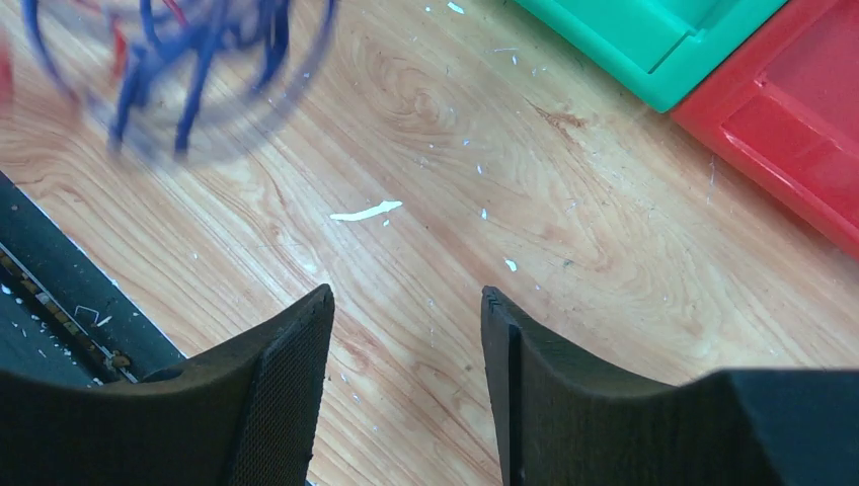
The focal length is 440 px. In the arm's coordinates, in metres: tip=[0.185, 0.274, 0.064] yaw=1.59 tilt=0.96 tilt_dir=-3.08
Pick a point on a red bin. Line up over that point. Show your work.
Red bin: pixel (771, 111)
Where the gripper would land: (419, 292)
Gap right in the picture ~ 0.128 m
Gap up in the picture ~ 0.066 m
Picture right, in the arm's axes = (cos(yaw), sin(yaw)) = (cos(1.59), sin(1.59)) = (-0.019, 1.000)
Picture up, in the arm's axes = (-sin(yaw), cos(yaw)) = (-1.000, -0.019)
Move = gap right * picture right + gap up * picture up = 0.128 * (-0.019, 1.000) + 0.066 * (-1.000, -0.019) = (-0.068, 0.127) m
New position = tip + move = (0.185, 0.274) + (-0.068, 0.127) = (0.117, 0.401) m
Distance to move = sqrt((-0.068)**2 + 0.127**2) = 0.144 m
Lined up before moving (within 0.02 m)? 0.144 >= 0.02, so no
